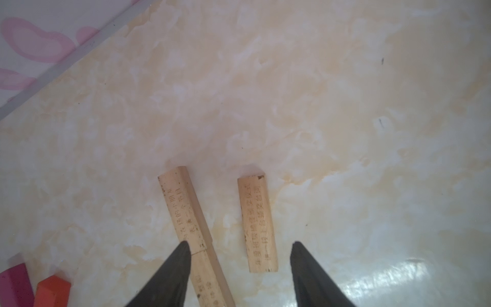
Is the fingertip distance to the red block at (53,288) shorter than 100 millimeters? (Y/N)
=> N
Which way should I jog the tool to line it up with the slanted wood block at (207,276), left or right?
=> left
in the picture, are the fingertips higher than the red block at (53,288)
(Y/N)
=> Y
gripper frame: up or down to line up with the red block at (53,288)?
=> down
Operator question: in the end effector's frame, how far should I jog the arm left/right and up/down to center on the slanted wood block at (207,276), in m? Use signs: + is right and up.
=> [-0.029, -0.072]
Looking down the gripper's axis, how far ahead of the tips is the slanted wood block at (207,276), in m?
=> 0.026
